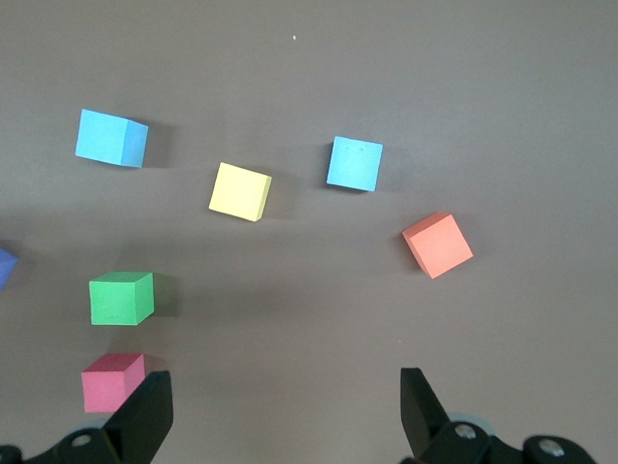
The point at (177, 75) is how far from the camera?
21.0 inches.
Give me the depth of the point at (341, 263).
22.0 inches.
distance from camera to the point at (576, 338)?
22.1 inches.
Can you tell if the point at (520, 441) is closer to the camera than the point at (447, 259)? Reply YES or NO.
NO.
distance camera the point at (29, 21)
20.9 inches.
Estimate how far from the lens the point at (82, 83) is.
21.2 inches.
